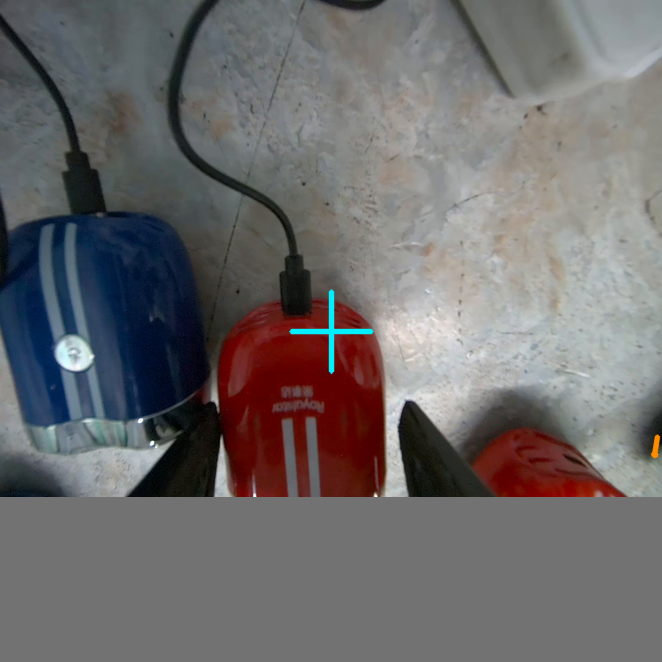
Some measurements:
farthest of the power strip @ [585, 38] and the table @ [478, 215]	the table
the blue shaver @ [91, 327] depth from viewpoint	7.1 centimetres
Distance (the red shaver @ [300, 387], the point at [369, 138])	7.8 centimetres
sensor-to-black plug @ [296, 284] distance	8.7 centimetres
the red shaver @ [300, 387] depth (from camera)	7.6 centimetres
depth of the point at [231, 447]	7.7 centimetres
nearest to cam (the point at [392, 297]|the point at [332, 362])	the point at [332, 362]
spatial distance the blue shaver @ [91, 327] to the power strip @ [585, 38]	14.1 centimetres
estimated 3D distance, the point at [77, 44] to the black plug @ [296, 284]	10.2 centimetres
